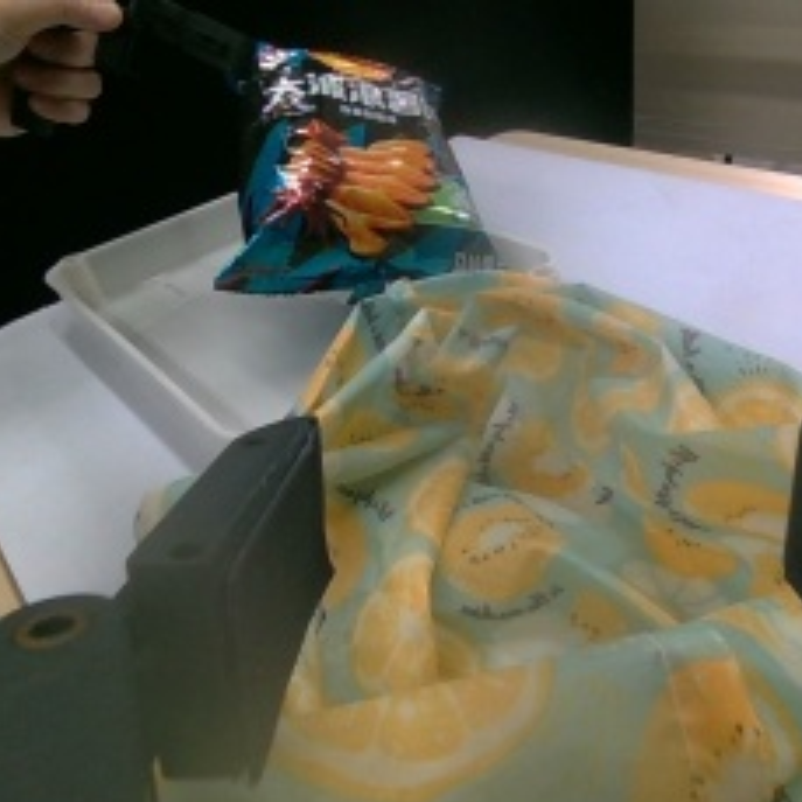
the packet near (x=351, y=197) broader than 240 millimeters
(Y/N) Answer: N.
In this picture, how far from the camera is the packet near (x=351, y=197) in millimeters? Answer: 406 millimeters.
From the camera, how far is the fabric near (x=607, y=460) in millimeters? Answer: 235 millimeters.
